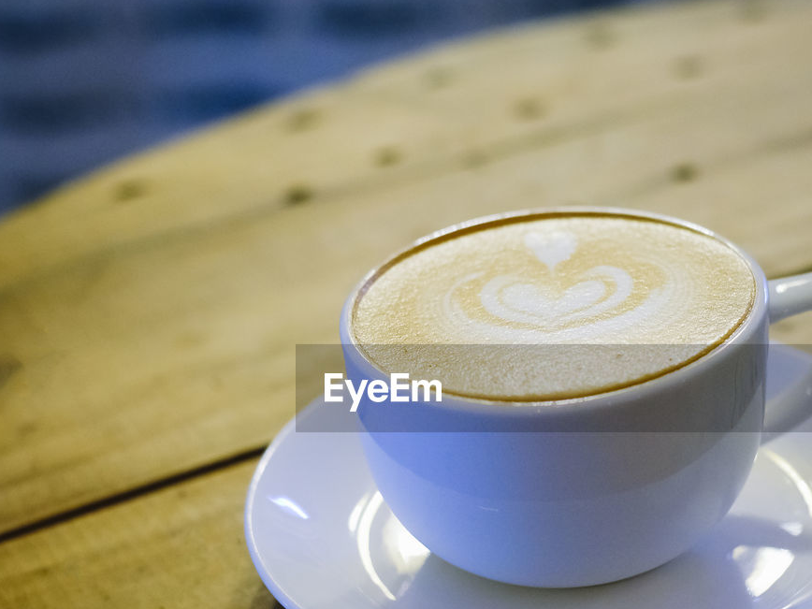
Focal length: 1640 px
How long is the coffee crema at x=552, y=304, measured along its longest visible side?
93 millimetres
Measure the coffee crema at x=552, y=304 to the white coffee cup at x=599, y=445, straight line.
46 millimetres
